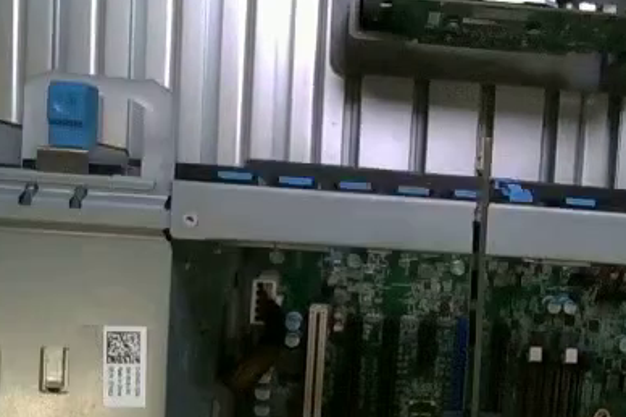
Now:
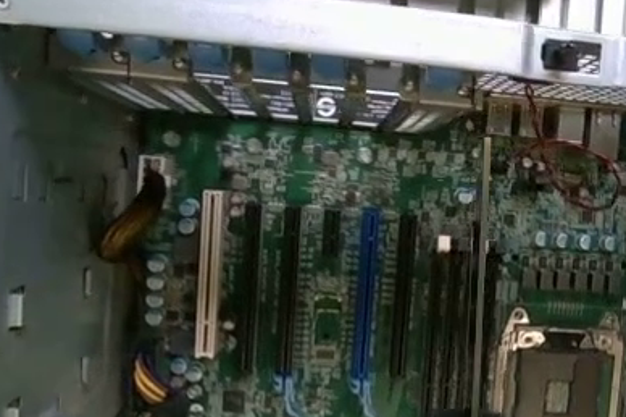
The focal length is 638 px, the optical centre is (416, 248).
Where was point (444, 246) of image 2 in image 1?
[536, 357]
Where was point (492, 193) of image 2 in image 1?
[578, 300]
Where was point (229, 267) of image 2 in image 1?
[330, 375]
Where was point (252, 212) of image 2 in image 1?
[352, 324]
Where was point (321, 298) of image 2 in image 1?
[416, 402]
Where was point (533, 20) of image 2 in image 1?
[614, 127]
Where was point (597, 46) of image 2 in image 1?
out of view
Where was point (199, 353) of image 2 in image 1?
out of view
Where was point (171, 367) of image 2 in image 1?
out of view
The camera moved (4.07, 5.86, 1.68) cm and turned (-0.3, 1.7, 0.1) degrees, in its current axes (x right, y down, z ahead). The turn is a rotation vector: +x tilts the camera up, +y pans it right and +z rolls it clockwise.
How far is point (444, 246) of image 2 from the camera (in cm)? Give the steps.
Same point in image 1: (536, 357)
Lens distortion: small
Corrected for the turn = (536, 357) rotated by (0.3, -1.7, -0.1) degrees = (517, 353)
Disparity in y = 353 - 246 = 107 px
Pixels from centre = 353 - 248 = 105 px
Depth = (focal length * move down - pixels from centre * move ahead) / disparity = (638 * 5.86 - 105 * 1.68) / 107 = (3738.68 - 176.4) / 107 = 3562.28 / 107 = 33.3 cm
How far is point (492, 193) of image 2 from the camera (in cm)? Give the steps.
Same point in image 1: (578, 300)
Lens distortion: small
Corrected for the turn = (578, 300) rotated by (0.3, -1.7, -0.1) degrees = (558, 296)
Disparity in y = 296 - 193 = 103 px
Pixels from centre = 296 - 248 = 48 px
Depth = (focal length * move down - pixels from centre * move ahead) / disparity = (638 * 5.86 - 48 * 1.68) / 103 = (3738.68 - 80.64) / 103 = 3658.04 / 103 = 35.5 cm
